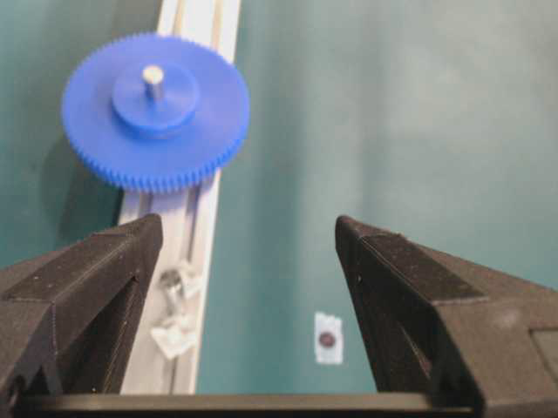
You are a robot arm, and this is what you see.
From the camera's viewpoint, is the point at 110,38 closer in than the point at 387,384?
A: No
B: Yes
A
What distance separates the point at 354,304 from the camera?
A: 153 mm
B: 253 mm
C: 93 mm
A
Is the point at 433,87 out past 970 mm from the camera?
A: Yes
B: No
B
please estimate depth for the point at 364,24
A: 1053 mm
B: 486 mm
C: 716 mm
B
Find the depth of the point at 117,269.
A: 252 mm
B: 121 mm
B
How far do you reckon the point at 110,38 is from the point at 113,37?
3 mm
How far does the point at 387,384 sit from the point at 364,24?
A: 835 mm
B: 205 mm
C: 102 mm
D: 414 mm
D
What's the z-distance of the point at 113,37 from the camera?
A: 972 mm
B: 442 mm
B
